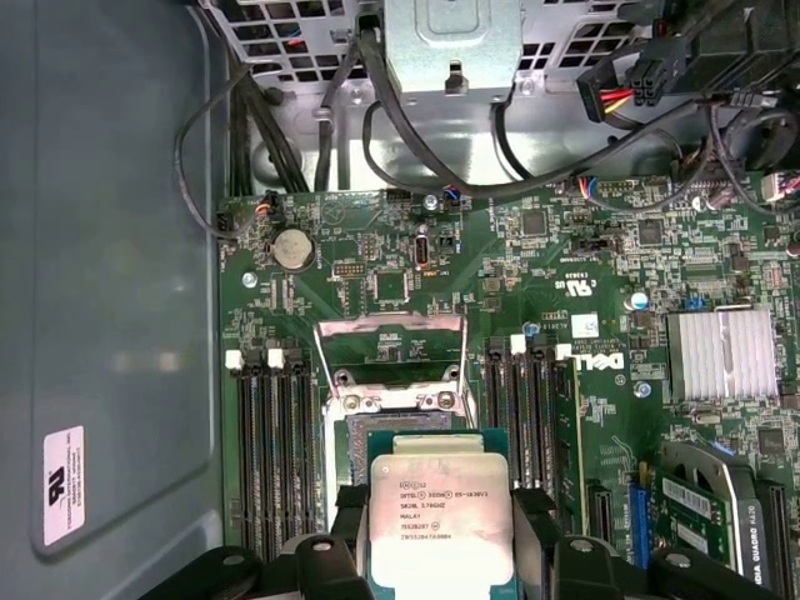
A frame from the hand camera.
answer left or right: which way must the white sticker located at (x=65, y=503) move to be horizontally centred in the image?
right
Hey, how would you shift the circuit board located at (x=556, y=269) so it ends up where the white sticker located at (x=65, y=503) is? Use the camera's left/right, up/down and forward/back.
left by 6.9in; down by 3.0in; back by 4.2in
